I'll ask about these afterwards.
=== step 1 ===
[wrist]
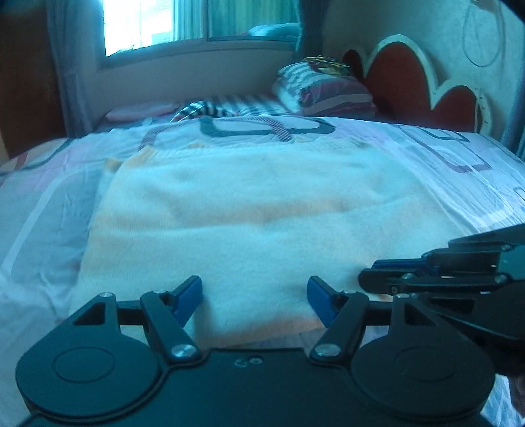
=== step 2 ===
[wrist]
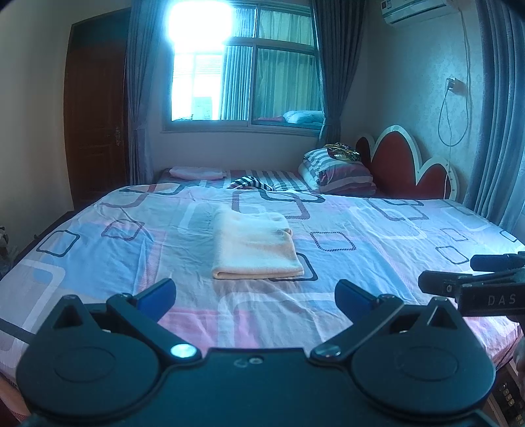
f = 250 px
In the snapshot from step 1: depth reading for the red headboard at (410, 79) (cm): 106.6
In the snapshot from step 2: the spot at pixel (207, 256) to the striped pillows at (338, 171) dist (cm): 158.8
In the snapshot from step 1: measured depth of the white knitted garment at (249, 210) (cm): 23.0
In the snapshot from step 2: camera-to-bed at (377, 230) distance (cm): 71.6
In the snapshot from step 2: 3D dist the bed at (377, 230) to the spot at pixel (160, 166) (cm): 215.8
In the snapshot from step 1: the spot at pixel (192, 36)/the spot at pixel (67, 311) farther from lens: spot at pixel (192, 36)
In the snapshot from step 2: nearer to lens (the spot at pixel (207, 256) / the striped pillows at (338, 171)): spot at pixel (207, 256)
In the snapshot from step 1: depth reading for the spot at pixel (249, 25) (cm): 184.5
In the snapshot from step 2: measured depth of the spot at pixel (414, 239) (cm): 67.5
